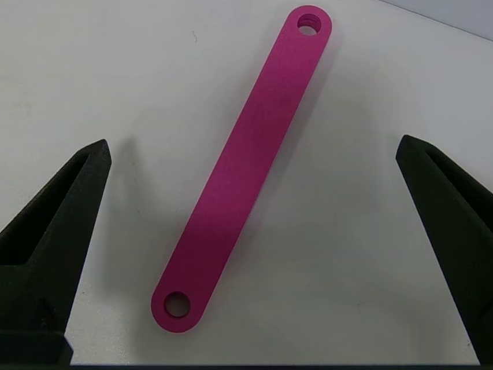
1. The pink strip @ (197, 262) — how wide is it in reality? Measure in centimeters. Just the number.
1.8
